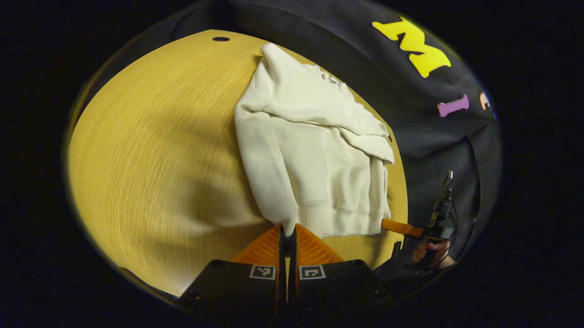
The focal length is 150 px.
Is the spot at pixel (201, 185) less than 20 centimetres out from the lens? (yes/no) Yes
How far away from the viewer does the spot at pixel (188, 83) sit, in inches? ~5.5 inches
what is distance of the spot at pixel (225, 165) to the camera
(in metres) ~0.145 metres
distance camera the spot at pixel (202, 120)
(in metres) ~0.143 metres
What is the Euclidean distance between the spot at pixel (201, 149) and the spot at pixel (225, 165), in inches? ~1.3 inches
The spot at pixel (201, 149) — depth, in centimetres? ~13.5 centimetres
